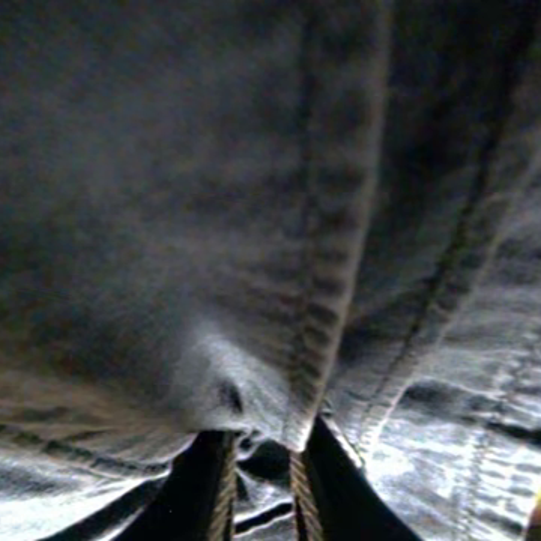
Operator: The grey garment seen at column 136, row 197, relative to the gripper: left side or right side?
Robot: left
